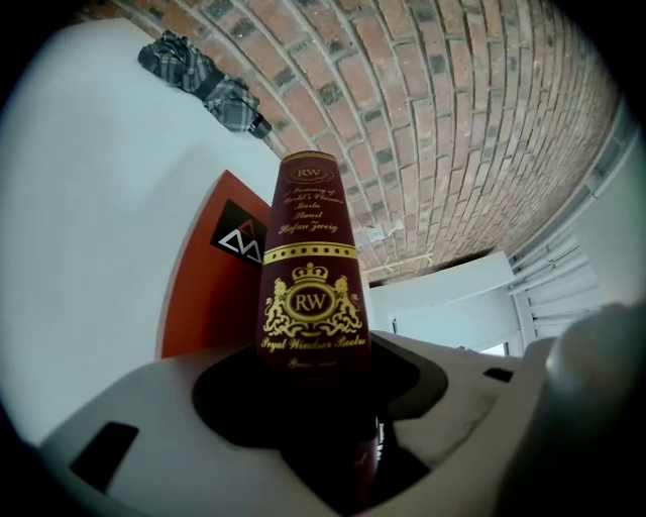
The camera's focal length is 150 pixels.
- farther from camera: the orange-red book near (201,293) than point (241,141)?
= no
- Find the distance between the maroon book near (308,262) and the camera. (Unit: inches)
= 3.8
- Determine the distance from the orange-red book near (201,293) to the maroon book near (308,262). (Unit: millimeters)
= 78
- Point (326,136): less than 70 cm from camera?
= yes
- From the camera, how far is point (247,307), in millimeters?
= 119
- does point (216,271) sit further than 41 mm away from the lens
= yes
